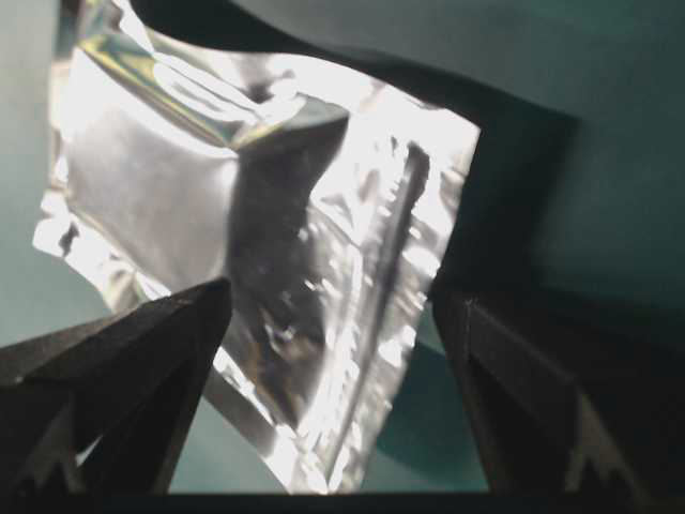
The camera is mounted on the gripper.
Query: Pixel (110, 170) from pixel (608, 119), distance, in cm? Tell me briefly.
Result: That's roughly 16.3 centimeters.
Query: Pixel (487, 134) from pixel (198, 135), distance, in cm? Tell me briefly.
Result: That's roughly 8.7 centimeters.
Query: Pixel (18, 191) from pixel (145, 352), distance, in cm? Tell me briefly.
Result: That's roughly 24.2 centimeters.
Query: How far does pixel (487, 134) lie from the point of view of this shot, in cm? Tell me briefly.
Result: Depth: 15.4 centimeters.
Query: How much farther than pixel (145, 352) is pixel (110, 170) from the camera, in cm? Tell me briefly.
Result: Pixel (110, 170) sits 11.1 centimeters further back.
Query: how much farther is pixel (18, 191) compared to pixel (198, 135)
(in cm) Tell me briefly.
Result: Pixel (18, 191) sits 12.9 centimeters further back.
Query: Does the gap between the lens and pixel (608, 119) exceed 30 centimeters? Yes or no?
Result: No
